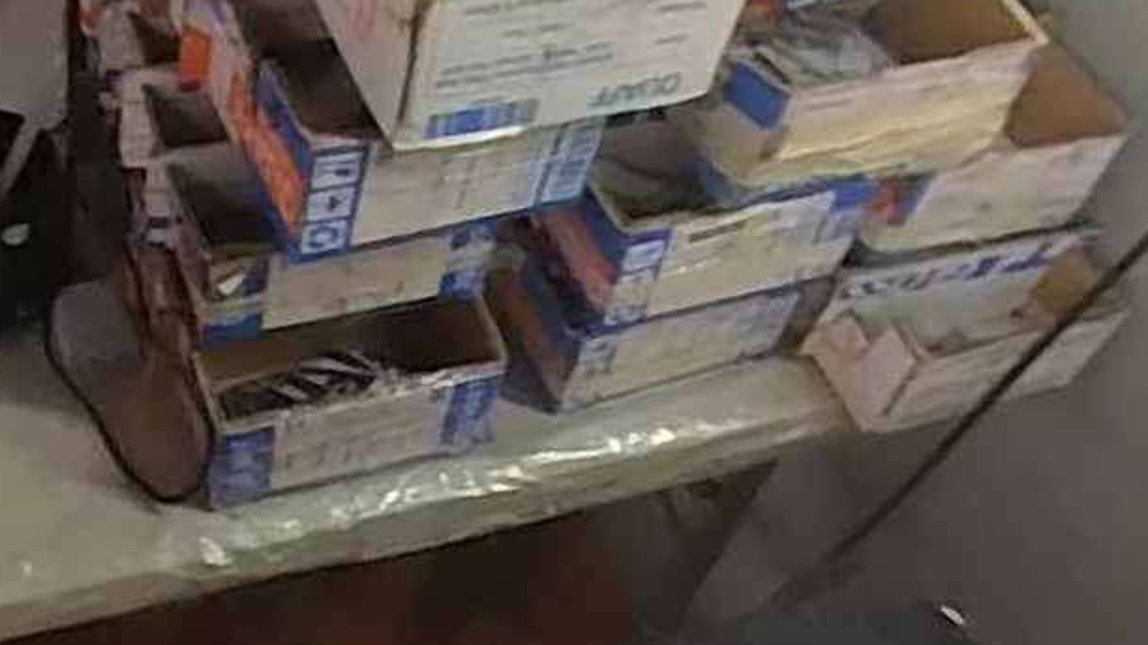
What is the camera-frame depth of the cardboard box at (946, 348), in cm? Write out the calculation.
Opposite edges: (824, 379), (1129, 292)
True size across the view ≈ 18.8 cm
Apparent size = √((1129 − 824)² + (379 − 292)²) = 317 px
Focal length ≈ 1320 px
Distance = focal length × true size ÷ apparent size = 1320 × 18.8 ÷ 317 = 78.3 cm
